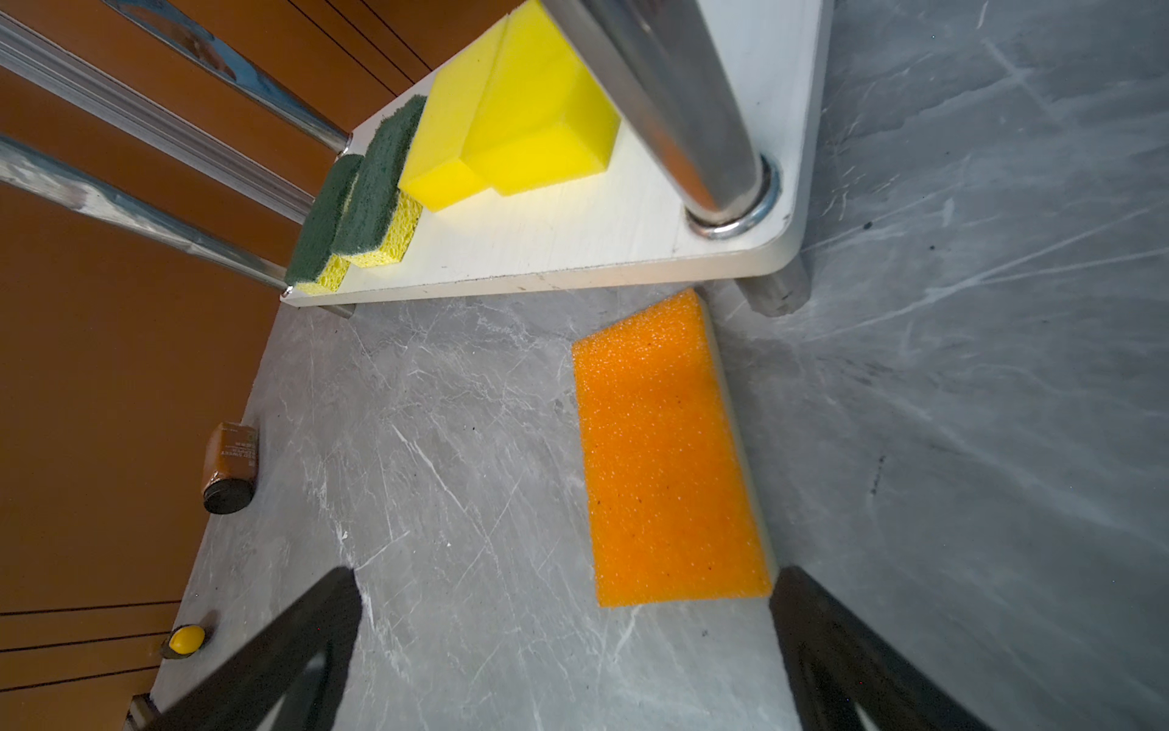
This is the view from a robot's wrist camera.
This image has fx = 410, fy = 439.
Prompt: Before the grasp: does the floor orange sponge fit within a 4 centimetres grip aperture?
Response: no

